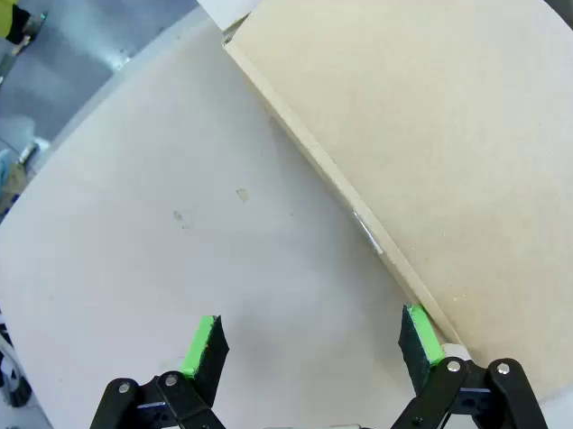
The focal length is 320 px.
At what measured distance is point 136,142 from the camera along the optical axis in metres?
0.285

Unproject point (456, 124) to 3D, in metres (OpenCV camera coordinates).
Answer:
(0.067, -0.037, 0.115)

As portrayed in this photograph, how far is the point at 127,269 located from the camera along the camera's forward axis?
267mm

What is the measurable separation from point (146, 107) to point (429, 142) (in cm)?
26.8

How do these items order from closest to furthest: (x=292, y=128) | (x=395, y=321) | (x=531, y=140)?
(x=531, y=140) < (x=292, y=128) < (x=395, y=321)

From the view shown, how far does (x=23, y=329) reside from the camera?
29.0cm

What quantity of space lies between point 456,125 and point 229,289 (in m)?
0.197

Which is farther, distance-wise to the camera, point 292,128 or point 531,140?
point 292,128

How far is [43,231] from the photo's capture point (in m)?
0.297

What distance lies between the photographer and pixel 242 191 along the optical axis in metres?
0.257

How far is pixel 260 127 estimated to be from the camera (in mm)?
263

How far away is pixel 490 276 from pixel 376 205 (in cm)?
5.7

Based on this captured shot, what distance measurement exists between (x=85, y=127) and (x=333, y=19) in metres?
0.296

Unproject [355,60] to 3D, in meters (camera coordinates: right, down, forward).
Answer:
(0.030, -0.068, 0.131)

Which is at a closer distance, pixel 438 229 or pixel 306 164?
pixel 438 229

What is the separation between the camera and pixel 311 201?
9.68 inches

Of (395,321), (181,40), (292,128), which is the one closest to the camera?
(292,128)

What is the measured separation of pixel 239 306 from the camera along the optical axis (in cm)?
24.4

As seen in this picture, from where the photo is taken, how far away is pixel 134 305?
0.261m

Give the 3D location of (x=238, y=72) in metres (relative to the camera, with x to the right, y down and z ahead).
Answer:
(-0.043, -0.129, 0.276)

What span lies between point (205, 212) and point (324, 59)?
164 mm

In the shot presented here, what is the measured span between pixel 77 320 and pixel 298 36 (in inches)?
12.57

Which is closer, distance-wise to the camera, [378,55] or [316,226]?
[378,55]
